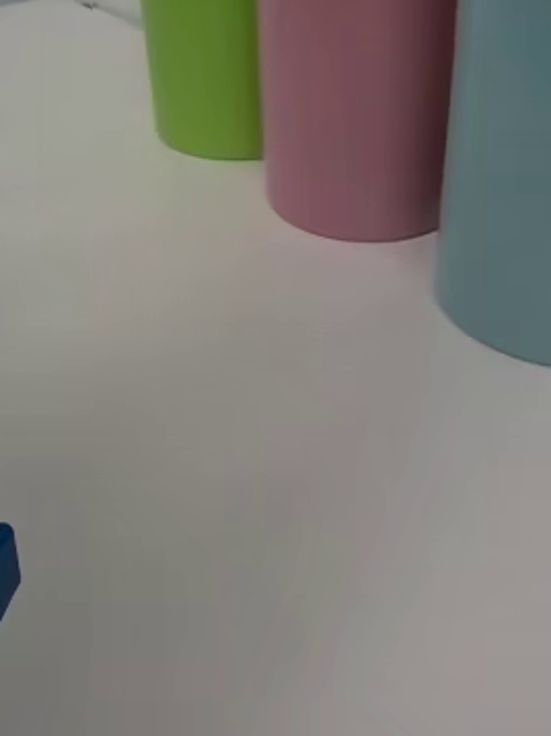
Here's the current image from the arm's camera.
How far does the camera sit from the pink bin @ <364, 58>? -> 18.8 inches
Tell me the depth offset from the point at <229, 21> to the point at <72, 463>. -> -6.9 inches
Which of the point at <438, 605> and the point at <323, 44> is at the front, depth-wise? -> The point at <438, 605>
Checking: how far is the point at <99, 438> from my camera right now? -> 16.5 inches
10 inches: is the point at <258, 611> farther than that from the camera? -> Yes
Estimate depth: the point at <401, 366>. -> 18.0 inches
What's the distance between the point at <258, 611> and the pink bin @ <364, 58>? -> 12.8 inches
